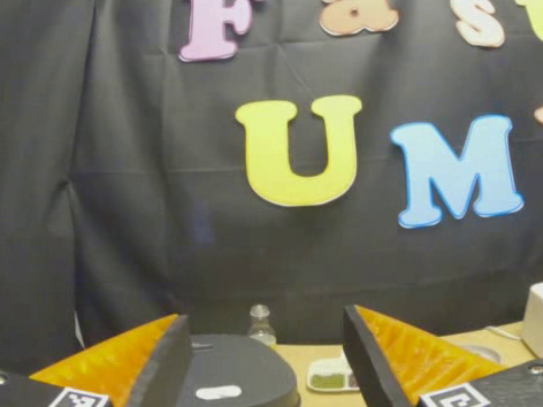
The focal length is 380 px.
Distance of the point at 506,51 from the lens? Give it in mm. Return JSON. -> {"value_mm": 904}
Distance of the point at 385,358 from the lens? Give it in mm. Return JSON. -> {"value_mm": 121}
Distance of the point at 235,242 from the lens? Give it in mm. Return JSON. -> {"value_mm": 1023}
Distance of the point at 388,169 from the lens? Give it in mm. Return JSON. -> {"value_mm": 968}
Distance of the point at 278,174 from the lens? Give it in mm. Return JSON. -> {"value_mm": 1005}
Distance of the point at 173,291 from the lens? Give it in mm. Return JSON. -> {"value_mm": 1048}
